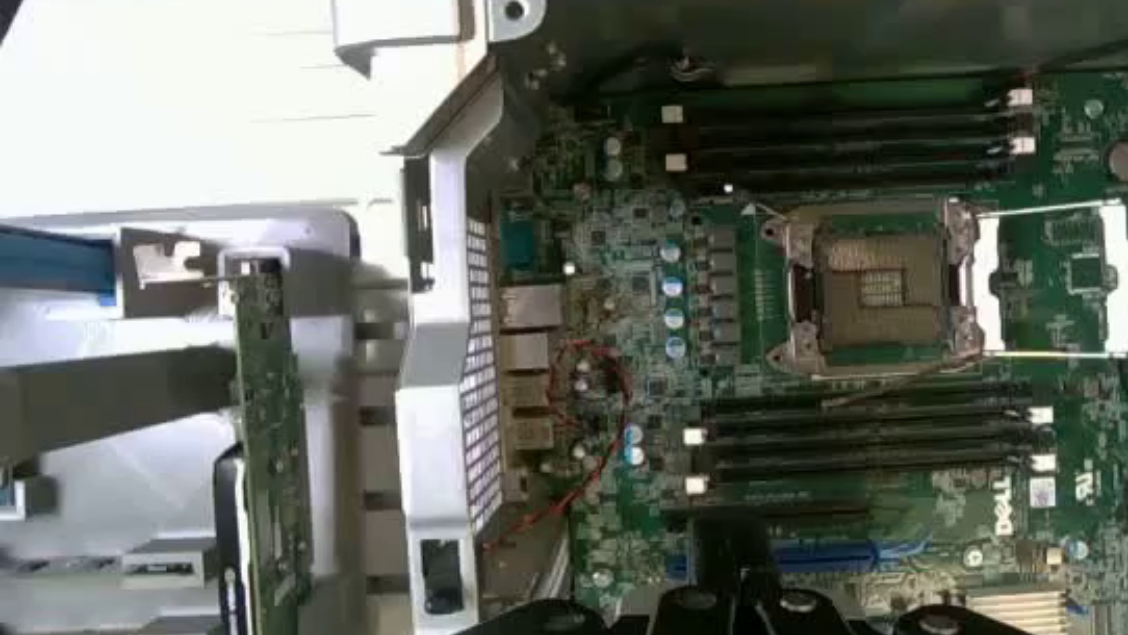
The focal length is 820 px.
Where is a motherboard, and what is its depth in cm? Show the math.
Position in the image: (835, 311)
Endpoints: (838, 87), (859, 605)
Size in pixels = sqrt((859 - 838)^2 + (605 - 87)^2) = 518 px
True size: about 23.0 cm
Depth = focal length * true size / size in pixels = 820 * 23.0 / 518 = 36.4 cm
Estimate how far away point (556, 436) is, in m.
0.36
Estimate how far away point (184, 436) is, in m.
0.37
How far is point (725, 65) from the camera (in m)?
0.34
